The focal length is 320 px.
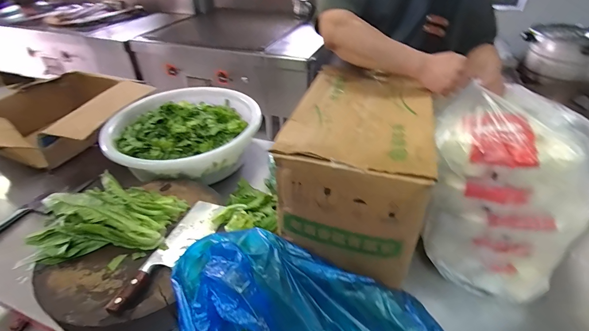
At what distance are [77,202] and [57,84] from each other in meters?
0.868

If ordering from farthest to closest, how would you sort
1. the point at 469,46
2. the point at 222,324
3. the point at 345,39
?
the point at 469,46 > the point at 345,39 > the point at 222,324

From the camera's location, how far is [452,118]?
67.4cm

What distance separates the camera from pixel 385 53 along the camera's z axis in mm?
746

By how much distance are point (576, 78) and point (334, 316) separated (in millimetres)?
2193

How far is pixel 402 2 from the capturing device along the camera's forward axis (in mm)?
817

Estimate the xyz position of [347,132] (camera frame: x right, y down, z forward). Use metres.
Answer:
(0.104, -0.065, 0.623)

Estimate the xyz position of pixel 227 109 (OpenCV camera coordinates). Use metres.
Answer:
(-0.234, -0.196, 1.106)

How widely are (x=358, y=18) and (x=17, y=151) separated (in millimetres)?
1129

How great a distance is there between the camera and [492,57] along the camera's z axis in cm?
82.0

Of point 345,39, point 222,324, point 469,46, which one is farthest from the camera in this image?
point 469,46

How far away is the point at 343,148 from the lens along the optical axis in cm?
57.6

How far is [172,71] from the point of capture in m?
2.360

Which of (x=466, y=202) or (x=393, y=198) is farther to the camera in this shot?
(x=466, y=202)

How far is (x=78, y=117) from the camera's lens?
43.77 inches

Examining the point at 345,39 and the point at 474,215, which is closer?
the point at 474,215

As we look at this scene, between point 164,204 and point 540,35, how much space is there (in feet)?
7.928

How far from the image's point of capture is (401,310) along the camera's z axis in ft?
1.739

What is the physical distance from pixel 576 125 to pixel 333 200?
0.465 meters

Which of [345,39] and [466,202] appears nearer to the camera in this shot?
[466,202]

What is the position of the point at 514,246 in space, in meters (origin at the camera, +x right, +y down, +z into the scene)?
(0.423, 0.155, 0.608)

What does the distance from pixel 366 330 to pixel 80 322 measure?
50.5 cm

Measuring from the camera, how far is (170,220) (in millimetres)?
745
